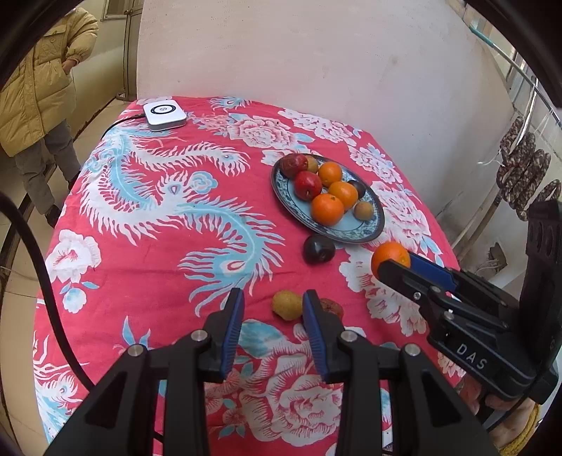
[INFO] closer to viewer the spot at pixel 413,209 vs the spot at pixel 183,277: the spot at pixel 183,277
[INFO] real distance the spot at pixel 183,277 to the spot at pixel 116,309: 6.0 centimetres
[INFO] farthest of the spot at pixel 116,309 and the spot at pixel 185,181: the spot at pixel 185,181
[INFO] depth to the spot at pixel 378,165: 37.0 centimetres
